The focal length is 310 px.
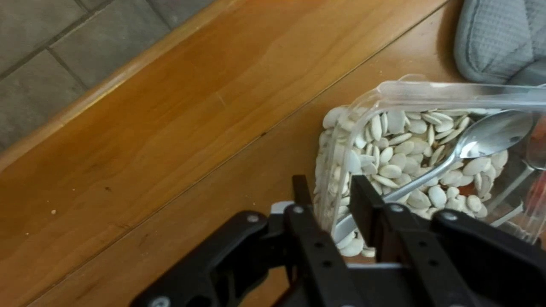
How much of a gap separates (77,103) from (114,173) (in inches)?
1.96

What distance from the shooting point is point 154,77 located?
19.2 centimetres

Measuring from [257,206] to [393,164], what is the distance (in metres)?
0.110

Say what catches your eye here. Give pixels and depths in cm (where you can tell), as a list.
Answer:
- spoon (490,134): 23.2 cm
- bowl (448,97)

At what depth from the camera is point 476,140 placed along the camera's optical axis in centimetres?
23.3

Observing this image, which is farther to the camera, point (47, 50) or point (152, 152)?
point (47, 50)

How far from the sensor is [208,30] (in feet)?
0.622

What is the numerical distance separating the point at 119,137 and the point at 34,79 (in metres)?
0.947

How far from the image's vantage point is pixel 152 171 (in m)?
0.218

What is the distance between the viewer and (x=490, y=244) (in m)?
0.104

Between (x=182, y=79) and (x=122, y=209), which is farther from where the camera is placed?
(x=122, y=209)

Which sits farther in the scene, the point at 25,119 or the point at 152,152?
the point at 25,119

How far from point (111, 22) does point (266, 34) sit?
0.902 metres

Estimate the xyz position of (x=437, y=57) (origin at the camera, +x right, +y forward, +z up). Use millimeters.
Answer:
(125, 241, 75)

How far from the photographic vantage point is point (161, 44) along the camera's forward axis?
18.9 centimetres

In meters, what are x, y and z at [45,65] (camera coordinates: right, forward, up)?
(-0.661, 0.902, 0.261)

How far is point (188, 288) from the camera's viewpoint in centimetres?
8.5

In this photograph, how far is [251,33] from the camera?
19.7 cm
